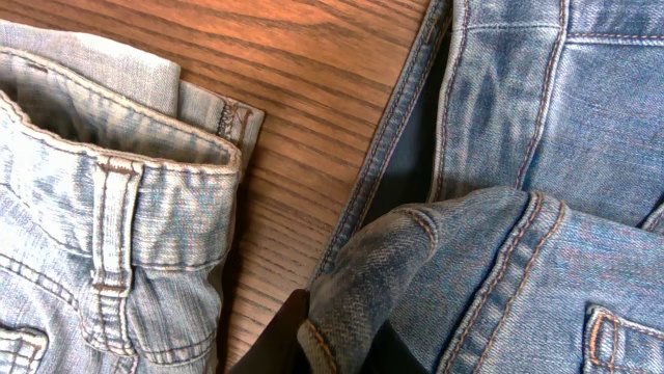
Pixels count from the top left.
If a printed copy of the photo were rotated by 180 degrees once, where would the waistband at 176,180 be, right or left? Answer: right
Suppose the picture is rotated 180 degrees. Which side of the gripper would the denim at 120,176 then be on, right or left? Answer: right
